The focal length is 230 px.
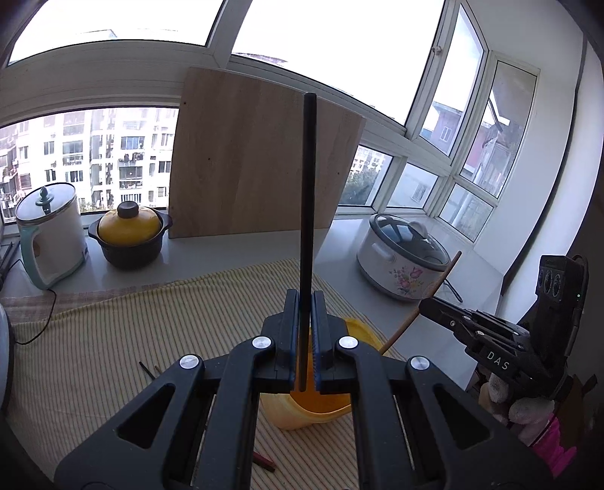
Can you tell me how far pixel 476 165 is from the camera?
1377 millimetres

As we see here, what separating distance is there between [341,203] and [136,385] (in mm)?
967

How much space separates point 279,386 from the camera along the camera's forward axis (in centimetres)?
6.7

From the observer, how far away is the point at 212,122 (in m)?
0.439

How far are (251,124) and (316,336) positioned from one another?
523 mm

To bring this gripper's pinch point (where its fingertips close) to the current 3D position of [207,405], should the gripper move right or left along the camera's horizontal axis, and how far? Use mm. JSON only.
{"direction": "left", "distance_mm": 32}

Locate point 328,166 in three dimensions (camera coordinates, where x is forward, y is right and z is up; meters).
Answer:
(0.701, 0.082, 0.223)

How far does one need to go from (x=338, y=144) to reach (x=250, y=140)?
0.945 ft

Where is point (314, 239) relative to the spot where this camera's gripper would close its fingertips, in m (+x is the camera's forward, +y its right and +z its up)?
(0.621, 0.039, 0.028)

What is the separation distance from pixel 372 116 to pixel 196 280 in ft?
2.734

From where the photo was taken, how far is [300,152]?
61.4 centimetres

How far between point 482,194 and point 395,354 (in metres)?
1.508

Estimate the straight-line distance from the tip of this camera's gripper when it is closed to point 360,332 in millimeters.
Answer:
205

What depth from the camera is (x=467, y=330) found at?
0.515 feet

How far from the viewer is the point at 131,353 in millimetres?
258

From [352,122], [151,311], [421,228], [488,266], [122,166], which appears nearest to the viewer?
[151,311]

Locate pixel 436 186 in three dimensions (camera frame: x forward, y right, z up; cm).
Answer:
(156.6, 103.8, 39.9)

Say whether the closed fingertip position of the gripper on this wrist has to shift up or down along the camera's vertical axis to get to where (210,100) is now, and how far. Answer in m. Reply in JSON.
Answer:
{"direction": "up", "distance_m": 0.328}

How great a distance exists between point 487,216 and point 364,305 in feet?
4.771

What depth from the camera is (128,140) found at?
41.6 cm

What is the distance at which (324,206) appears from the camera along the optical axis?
78.4 cm

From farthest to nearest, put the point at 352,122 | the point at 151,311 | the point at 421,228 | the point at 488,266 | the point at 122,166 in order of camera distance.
1. the point at 488,266
2. the point at 352,122
3. the point at 421,228
4. the point at 122,166
5. the point at 151,311

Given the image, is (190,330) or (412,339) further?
(412,339)

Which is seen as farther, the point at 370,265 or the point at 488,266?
the point at 488,266

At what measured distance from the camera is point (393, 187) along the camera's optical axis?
3.691ft

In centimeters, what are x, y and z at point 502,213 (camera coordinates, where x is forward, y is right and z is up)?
(118.6, 141.1, 17.4)
